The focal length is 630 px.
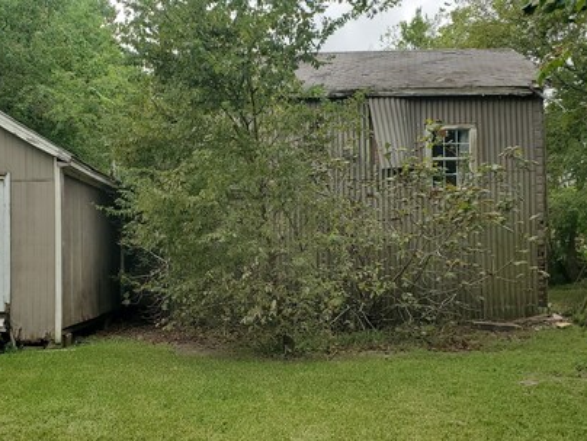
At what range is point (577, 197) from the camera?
18.7 m

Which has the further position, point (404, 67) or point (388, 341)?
point (404, 67)

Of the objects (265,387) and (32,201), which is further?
(32,201)

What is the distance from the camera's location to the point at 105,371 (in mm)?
7280

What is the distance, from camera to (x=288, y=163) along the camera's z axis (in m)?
7.90

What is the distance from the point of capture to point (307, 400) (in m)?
5.93

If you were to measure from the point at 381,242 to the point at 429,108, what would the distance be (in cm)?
343

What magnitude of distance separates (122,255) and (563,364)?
8368 mm

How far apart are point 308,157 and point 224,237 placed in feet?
5.38

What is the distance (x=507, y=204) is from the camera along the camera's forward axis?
974cm

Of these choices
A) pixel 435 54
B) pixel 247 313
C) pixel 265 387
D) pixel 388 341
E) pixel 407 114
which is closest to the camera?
pixel 265 387

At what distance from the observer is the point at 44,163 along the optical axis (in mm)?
9225

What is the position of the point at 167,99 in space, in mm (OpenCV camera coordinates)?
(-1607, -1543, 7989)

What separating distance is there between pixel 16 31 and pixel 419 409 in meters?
16.2

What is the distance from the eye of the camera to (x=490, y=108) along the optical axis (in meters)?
11.5

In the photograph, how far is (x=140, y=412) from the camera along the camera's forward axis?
18.0 feet

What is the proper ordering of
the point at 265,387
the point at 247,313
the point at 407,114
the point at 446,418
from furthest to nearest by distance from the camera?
the point at 407,114
the point at 247,313
the point at 265,387
the point at 446,418

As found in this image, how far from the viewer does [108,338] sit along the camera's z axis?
33.3 ft

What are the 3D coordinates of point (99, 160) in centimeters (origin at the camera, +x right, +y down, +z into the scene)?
(-541, -167, 1729)

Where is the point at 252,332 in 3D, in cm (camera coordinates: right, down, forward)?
(-56, 149, 841)

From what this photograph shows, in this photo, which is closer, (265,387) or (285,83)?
(265,387)

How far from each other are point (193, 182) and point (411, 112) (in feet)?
16.9

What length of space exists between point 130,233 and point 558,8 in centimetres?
726
